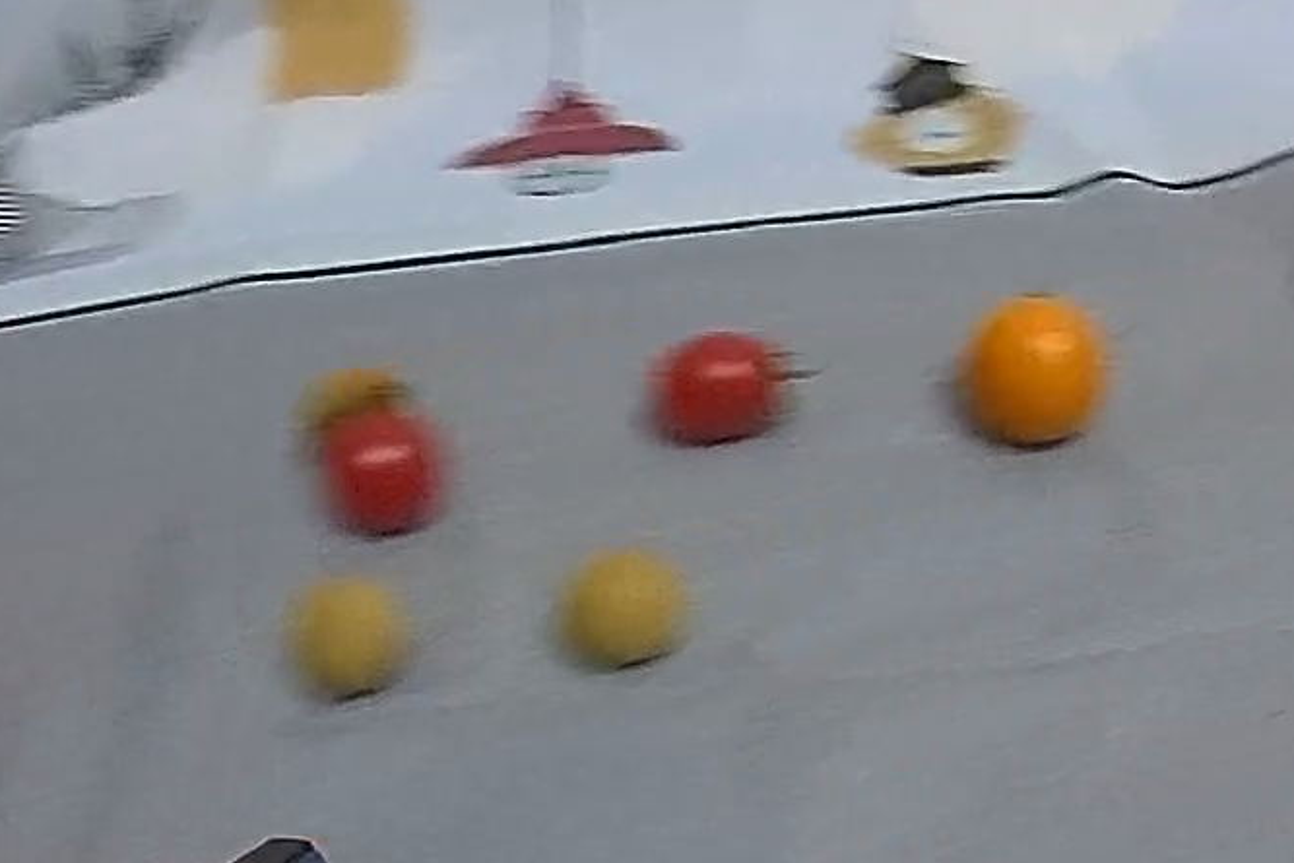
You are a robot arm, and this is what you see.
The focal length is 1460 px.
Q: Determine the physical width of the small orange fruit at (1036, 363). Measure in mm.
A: 36 mm
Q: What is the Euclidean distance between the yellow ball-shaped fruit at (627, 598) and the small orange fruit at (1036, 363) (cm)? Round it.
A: 12 cm
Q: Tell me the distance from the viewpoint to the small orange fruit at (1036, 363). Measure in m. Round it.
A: 0.37 m
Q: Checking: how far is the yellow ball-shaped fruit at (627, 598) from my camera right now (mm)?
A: 324 mm
